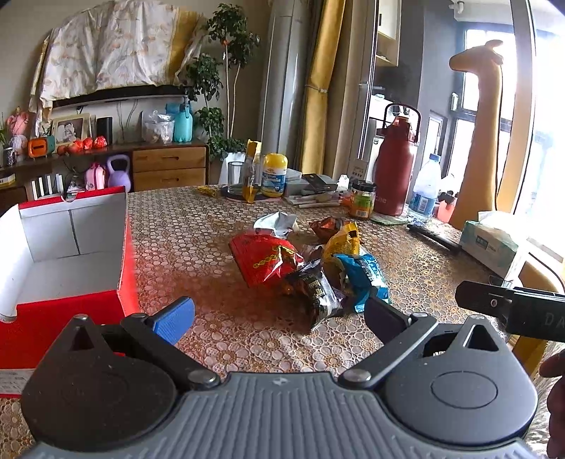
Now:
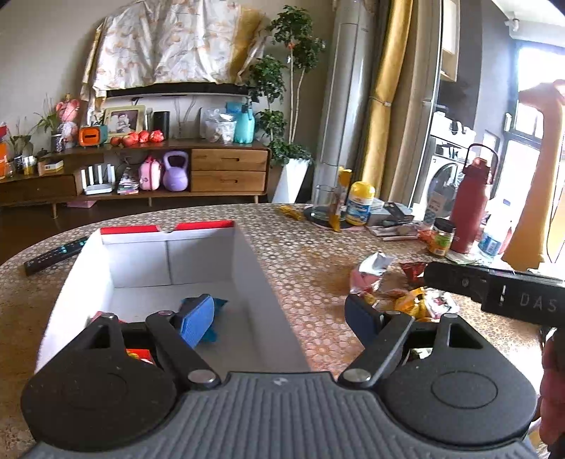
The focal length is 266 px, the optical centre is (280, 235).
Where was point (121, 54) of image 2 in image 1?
[66, 64]
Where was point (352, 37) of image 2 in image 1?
[286, 29]
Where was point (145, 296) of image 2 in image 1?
[56, 265]
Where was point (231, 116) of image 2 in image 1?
[169, 116]
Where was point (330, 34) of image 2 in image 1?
[266, 30]
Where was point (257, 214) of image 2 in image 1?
[174, 195]
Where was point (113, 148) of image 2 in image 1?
[60, 157]
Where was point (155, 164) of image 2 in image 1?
[100, 169]
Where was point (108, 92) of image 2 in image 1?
[54, 102]
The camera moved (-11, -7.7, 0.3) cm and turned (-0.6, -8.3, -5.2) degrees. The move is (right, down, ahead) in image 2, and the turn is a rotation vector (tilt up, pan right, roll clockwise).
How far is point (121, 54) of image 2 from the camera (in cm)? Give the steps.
Same point in image 1: (66, 64)
Lens distortion: too large to triangulate
Estimated depth ≈ 124.2 cm
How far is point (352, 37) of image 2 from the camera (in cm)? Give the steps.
Same point in image 1: (286, 29)
Lens distortion: too large to triangulate
Estimated depth ≈ 134.6 cm
